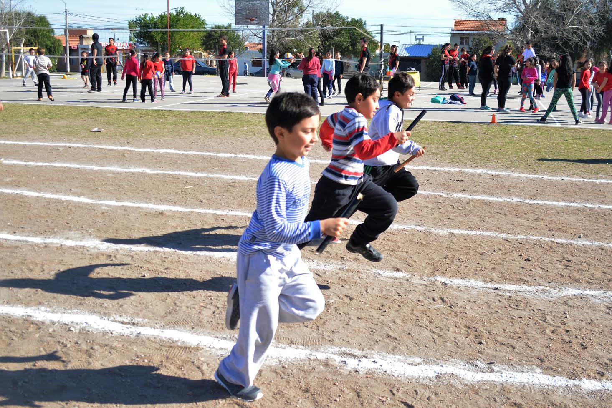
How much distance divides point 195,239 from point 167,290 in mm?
1316

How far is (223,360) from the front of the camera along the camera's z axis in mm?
3180

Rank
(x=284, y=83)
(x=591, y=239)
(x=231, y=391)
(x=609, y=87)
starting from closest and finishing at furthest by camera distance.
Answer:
(x=231, y=391) < (x=591, y=239) < (x=609, y=87) < (x=284, y=83)

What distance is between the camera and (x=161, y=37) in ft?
218

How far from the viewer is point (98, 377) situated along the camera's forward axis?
3281mm

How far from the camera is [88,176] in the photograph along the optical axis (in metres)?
8.17

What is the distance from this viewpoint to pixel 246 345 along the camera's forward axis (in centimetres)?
297

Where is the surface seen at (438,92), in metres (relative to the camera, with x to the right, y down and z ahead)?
(6.15, -5.15, 26.14)

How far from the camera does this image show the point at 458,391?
328 cm

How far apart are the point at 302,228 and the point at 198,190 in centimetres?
512

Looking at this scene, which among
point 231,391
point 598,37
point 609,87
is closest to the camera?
point 231,391

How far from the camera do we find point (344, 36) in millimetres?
79312

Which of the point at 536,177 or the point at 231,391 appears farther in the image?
the point at 536,177

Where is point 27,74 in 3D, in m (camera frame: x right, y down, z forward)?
(-11.64, -5.44, 23.64)

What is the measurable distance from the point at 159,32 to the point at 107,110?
54.0 m

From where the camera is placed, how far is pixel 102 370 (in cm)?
336

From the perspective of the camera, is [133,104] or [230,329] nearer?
[230,329]

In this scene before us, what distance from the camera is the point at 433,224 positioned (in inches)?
255

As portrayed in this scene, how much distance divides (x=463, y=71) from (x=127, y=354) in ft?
87.8

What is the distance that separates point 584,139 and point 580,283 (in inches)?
349

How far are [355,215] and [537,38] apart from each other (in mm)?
39564

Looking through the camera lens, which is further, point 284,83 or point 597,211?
point 284,83

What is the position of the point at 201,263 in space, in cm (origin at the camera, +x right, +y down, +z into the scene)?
(-95, 54, 514)
